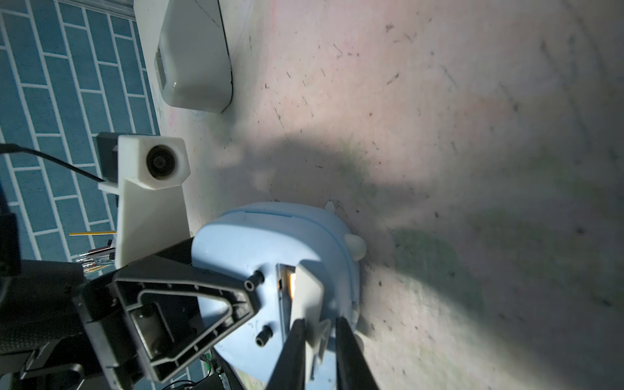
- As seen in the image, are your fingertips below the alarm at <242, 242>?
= yes
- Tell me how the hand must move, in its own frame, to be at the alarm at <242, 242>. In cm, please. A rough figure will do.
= 4 left; 2 up; 3 forward
